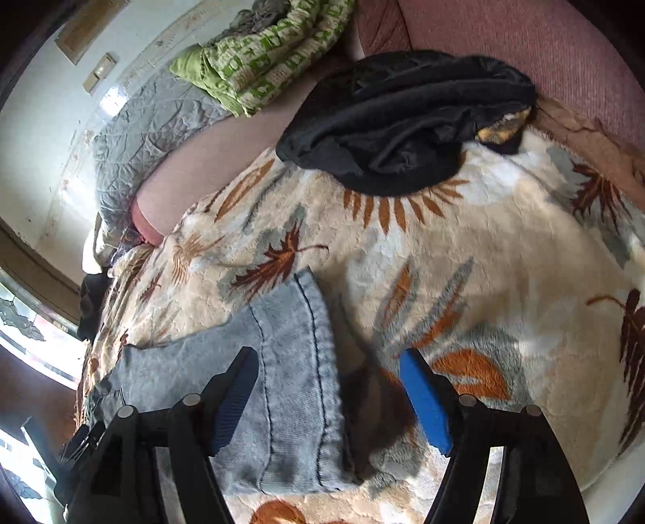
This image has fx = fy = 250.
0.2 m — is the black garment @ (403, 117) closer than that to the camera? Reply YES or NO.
NO.

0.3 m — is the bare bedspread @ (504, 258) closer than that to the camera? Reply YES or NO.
YES.

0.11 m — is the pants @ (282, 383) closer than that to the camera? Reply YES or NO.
NO.

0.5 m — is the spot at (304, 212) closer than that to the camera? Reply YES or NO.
YES.

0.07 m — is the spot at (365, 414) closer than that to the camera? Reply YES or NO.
NO.

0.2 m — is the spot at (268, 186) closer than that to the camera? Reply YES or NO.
NO.

